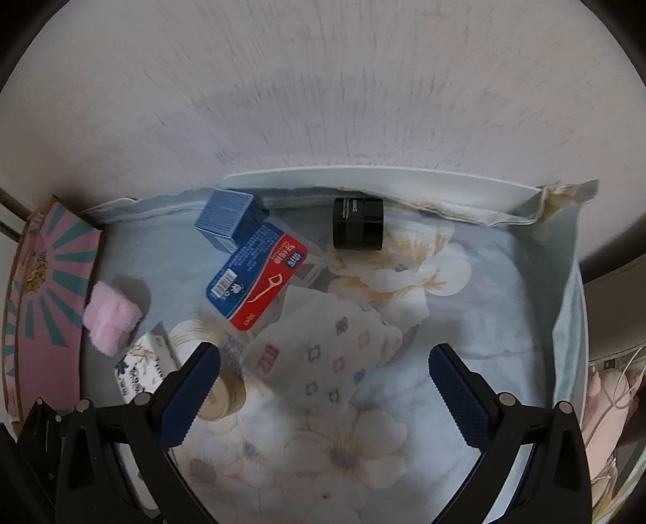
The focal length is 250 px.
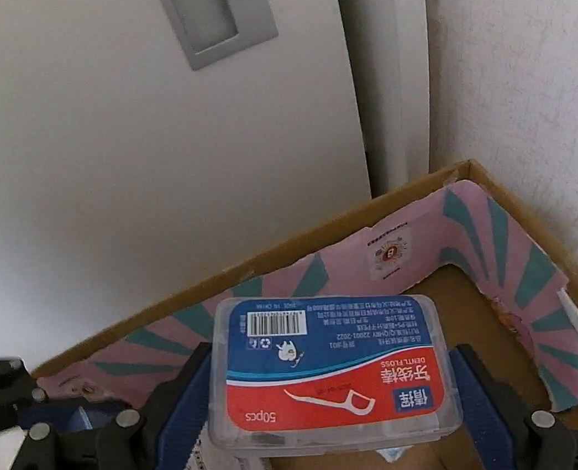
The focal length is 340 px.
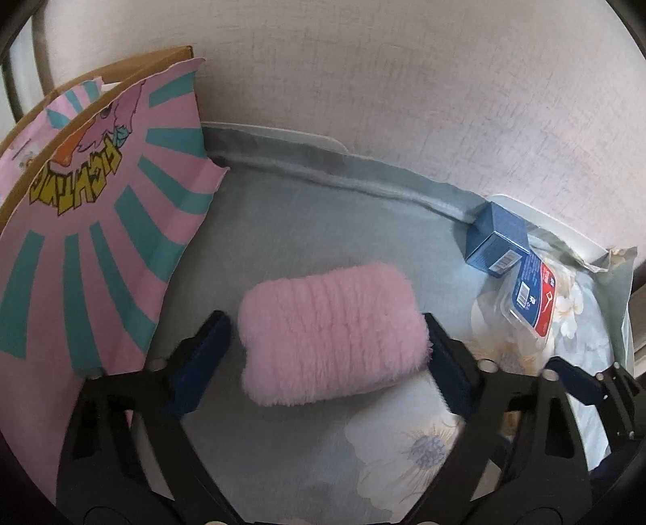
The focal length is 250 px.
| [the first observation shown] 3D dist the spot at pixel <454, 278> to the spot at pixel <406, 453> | 10.4 centimetres |
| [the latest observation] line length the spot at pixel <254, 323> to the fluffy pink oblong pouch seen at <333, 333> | 3.1 centimetres |
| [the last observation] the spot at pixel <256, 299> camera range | 9.9 centimetres |
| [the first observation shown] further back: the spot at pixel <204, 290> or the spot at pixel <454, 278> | The spot at pixel <204, 290> |
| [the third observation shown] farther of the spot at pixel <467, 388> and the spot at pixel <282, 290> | The spot at pixel <282, 290> |
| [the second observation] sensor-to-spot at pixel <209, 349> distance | 10.2 centimetres |
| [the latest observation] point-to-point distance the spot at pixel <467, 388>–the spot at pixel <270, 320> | 7.6 centimetres |
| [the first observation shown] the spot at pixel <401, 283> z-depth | 13.3 centimetres |
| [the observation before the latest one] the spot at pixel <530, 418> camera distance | 5.8 centimetres |
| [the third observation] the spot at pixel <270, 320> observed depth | 9.4 centimetres |
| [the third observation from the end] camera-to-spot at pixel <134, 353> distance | 12.9 centimetres |
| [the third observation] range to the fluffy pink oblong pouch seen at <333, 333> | 9.3 centimetres |
